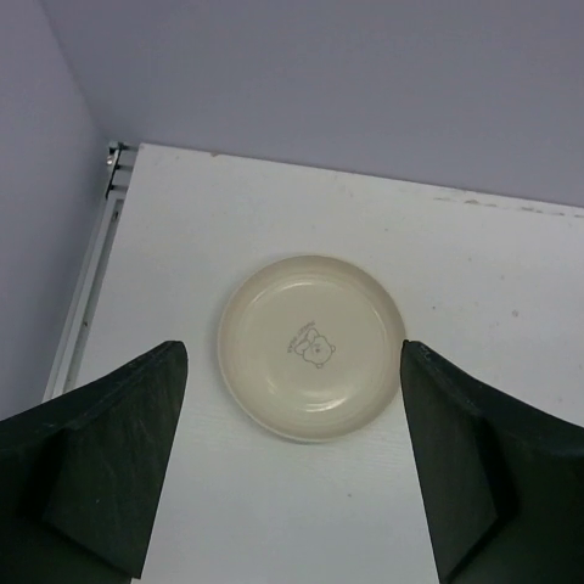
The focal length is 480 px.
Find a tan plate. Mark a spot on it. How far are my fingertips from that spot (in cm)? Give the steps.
Where the fingertips would meet: at (291, 350), depth ≈ 14.9 cm
Tan plate: at (310, 337), depth ≈ 50.3 cm
Ahead = object depth − fingertip depth = 50.3 − 14.9 = 35.4 cm
Right of the fingertips ≈ 0.7 cm
Down from the fingertips ≈ 2.5 cm
Total distance = √(ahead² + right² + down²) = √(35.4² + 0.7² + 2.5²) = 35.5 cm
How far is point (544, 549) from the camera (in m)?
0.064
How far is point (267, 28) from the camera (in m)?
0.422
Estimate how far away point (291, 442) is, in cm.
47.0
